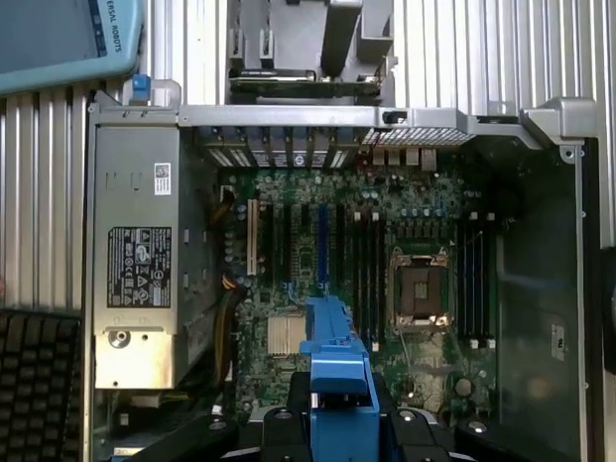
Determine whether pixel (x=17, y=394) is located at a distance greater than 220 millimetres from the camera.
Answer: yes
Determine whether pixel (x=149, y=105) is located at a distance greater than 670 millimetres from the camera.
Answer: no
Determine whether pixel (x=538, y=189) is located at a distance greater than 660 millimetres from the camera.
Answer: no
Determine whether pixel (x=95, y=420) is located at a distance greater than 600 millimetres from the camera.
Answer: no
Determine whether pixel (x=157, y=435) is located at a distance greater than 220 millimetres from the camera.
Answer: yes
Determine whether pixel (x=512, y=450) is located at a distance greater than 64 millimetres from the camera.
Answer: yes
